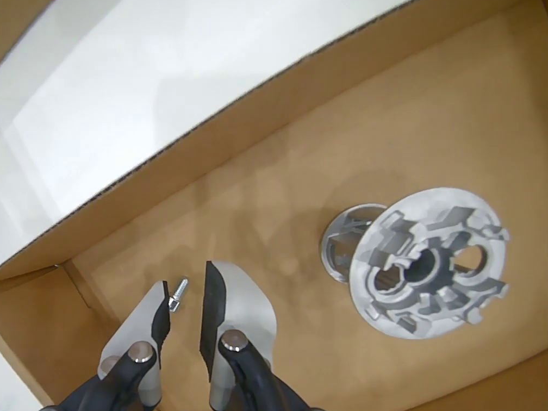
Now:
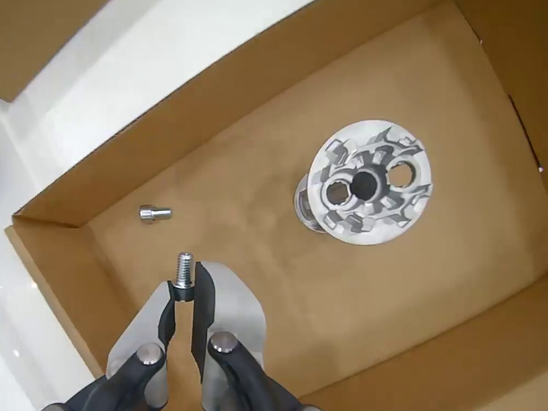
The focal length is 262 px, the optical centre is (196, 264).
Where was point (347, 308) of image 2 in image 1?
[366, 361]
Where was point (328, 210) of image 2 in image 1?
[373, 299]
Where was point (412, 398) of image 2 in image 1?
out of view
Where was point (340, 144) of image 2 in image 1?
[402, 219]
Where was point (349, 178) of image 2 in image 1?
[406, 263]
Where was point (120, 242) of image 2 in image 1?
[111, 282]
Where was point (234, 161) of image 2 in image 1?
[250, 194]
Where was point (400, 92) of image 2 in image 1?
[468, 116]
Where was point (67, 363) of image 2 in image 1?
hidden
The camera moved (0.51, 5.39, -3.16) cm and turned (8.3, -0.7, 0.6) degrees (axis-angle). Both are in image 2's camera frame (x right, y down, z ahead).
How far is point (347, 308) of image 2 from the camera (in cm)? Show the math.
Match in image 1: (366, 361)
Lens distortion: too large to triangulate
Estimated depth ≈ 18.6 cm
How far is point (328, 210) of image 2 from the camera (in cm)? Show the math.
Match in image 1: (373, 299)
Lens distortion: too large to triangulate
Estimated depth ≈ 12.8 cm
